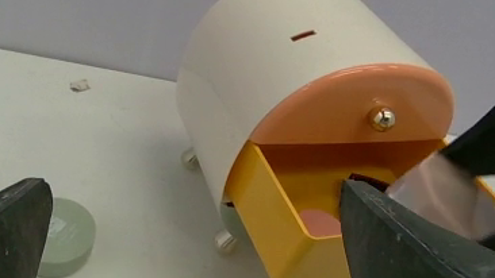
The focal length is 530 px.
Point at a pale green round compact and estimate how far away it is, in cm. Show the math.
Pixel: (69, 231)
Edges: (62, 277), (77, 204)
Size in pixels = √((77 − 62)² + (277 − 204)²) = 75 px
Actual size ≈ 7.1 cm
Distance = focal length × actual size / size in pixels = 530 × 7.1 / 75 = 50.2 cm
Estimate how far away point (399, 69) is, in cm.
43.2
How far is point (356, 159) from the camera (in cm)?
55.7
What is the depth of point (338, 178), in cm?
53.9
